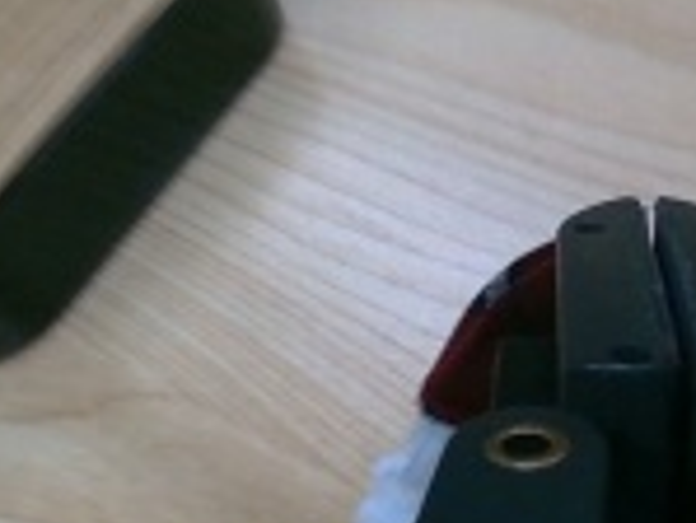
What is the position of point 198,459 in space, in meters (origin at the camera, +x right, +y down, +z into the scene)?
(-0.022, 0.031, 0.167)

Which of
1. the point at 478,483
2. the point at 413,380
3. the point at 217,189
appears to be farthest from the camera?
the point at 217,189

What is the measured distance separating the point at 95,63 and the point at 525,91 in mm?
80

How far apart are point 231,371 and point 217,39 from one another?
0.058 meters

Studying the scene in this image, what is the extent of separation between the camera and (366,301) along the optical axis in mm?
174

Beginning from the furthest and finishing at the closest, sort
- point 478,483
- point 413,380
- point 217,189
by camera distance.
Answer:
point 217,189
point 413,380
point 478,483

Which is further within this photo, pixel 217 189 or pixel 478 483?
pixel 217 189

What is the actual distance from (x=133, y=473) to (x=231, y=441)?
0.016 m

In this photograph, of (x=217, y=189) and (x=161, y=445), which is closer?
(x=161, y=445)

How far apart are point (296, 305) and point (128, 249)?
3.3cm

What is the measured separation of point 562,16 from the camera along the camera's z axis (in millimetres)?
196

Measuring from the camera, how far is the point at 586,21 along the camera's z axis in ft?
0.638

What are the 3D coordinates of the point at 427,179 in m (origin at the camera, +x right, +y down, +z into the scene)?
(0.015, -0.015, 0.184)

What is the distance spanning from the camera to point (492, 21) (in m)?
0.199

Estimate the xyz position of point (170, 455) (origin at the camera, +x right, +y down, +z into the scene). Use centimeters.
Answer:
(-2.6, 3.0, 16.8)

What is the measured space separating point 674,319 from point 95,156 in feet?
0.368

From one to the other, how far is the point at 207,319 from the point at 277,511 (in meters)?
0.036

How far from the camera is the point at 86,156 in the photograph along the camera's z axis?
0.561ft

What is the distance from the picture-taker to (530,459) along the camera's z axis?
0.234ft

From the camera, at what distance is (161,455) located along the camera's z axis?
169 mm

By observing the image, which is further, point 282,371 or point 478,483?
point 282,371

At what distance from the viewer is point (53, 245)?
0.571ft

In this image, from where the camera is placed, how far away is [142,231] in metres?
0.190
